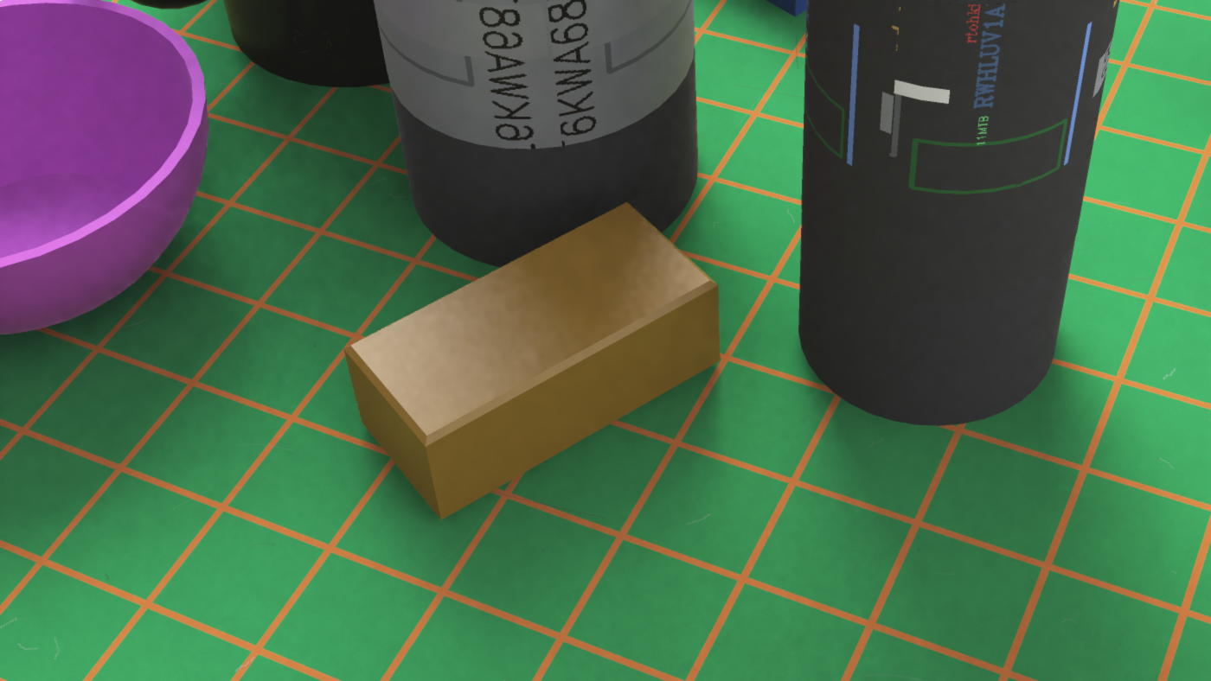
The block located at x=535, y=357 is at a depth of thirty-eight centimetres.
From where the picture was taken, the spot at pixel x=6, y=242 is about forty-five centimetres away.
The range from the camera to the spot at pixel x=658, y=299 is thirty-nine centimetres.
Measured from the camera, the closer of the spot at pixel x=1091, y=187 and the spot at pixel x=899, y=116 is the spot at pixel x=899, y=116.
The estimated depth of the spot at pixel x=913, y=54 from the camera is thirty-two centimetres.
